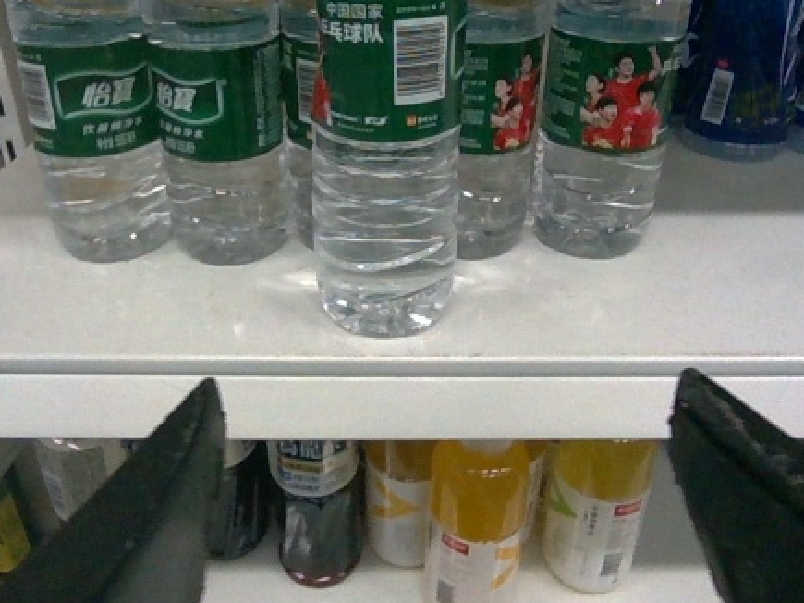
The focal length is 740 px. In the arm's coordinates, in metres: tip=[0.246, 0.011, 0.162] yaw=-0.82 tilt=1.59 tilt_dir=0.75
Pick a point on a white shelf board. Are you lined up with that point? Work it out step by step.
White shelf board: at (788, 276)
Going straight down, the gripper lands: below the picture
Offset right in the picture: about 0.203 m
Offset up in the picture: about 0.247 m
Picture right, in the arm's axes = (cos(yaw), sin(yaw)) = (cos(-0.82), sin(-0.82)) = (0.682, -0.731)
Picture up, in the arm's axes = (-sin(yaw), cos(yaw)) = (0.731, 0.682)
Move = offset right * picture right + offset up * picture up = 0.203 * (0.682, -0.731) + 0.247 * (0.731, 0.682) = (0.319, 0.020) m
Target = tip + move = (0.246, 0.011) + (0.319, 0.020) = (0.565, 0.031) m
Distance to move = sqrt(0.319^2 + 0.020^2) = 0.320 m
Lined up (within 0.02 m)? 0.320 >= 0.02, so no
